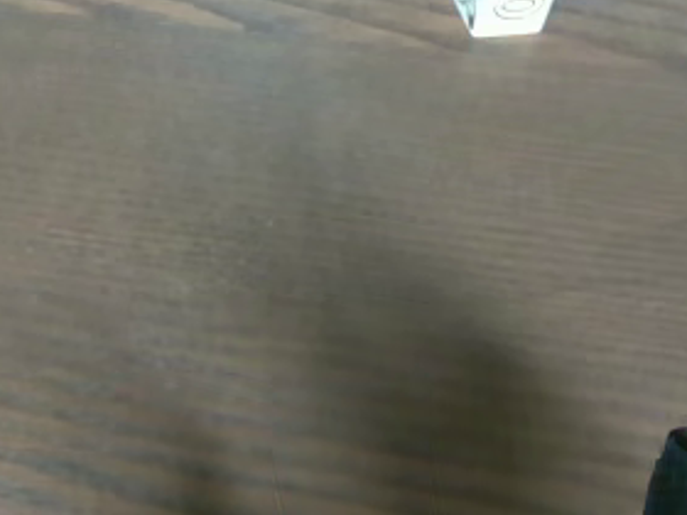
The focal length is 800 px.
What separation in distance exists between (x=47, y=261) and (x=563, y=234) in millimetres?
160

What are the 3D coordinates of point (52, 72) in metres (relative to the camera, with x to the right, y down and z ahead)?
(-0.105, -0.066, 0.275)

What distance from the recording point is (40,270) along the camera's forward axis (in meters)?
0.232

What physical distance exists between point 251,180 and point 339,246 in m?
0.037

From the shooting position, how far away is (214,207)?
0.824 ft

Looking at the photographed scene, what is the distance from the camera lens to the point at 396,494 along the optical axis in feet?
0.689

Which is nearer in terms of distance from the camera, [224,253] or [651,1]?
[224,253]

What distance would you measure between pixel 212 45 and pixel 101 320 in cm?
11.9

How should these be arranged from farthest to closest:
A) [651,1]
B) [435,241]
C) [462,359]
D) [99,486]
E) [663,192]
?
1. [651,1]
2. [663,192]
3. [435,241]
4. [462,359]
5. [99,486]

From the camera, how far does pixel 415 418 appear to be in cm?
22.2

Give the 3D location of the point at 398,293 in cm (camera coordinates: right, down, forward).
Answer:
(1.6, 1.0, 24.2)

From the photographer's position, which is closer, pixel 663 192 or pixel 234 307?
pixel 234 307

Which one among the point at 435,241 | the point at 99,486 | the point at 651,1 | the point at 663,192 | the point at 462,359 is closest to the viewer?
the point at 99,486

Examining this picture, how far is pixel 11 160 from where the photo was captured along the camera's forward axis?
0.252 meters

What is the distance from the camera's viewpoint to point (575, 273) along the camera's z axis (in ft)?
0.829

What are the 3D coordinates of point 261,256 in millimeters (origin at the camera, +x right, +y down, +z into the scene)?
(-26, -1, 243)

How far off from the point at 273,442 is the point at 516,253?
0.318 ft

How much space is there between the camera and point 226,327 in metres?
0.229

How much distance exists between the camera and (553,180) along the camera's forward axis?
271 mm

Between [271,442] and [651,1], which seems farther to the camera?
[651,1]

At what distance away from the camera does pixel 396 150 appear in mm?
272

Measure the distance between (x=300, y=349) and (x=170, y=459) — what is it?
4.7 cm
